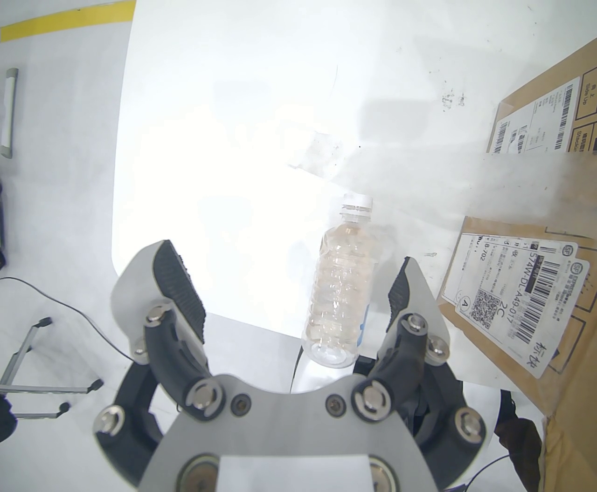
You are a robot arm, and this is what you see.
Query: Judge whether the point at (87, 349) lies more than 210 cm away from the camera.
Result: No.
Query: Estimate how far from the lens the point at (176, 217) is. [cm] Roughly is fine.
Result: Depth: 30 cm.
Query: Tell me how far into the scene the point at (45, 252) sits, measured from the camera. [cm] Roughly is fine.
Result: 114 cm, roughly.
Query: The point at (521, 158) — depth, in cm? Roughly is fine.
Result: Around 18 cm.
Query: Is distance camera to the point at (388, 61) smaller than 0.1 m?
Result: No.
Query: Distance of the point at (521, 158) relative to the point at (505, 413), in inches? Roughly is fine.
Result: I get 36 in.
